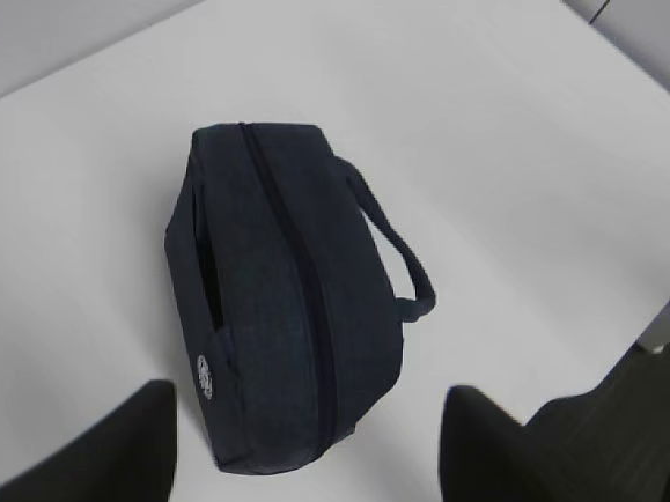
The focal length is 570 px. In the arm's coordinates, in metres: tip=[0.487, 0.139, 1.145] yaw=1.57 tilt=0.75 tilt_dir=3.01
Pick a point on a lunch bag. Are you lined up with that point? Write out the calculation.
Lunch bag: at (277, 301)
Going straight down, the gripper lands at: (260, 462)
Offset right in the picture: about 0.005 m
Offset up in the picture: about 0.082 m
Picture right, in the arm's axes = (cos(yaw), sin(yaw)) = (cos(1.57), sin(1.57)) = (0.001, 1.000)
Picture up, in the arm's axes = (-sin(yaw), cos(yaw)) = (-1.000, 0.001)
Move = offset right * picture right + offset up * picture up = 0.005 * (0.001, 1.000) + 0.082 * (-1.000, 0.001) = (-0.082, 0.005) m
Target = tip + move = (0.487, 0.139) + (-0.082, 0.005) = (0.405, 0.144) m
Distance to move = sqrt((-0.082)^2 + 0.005^2) = 0.082 m
Lined up (within 0.02 m)? 0.082 >= 0.02, so no
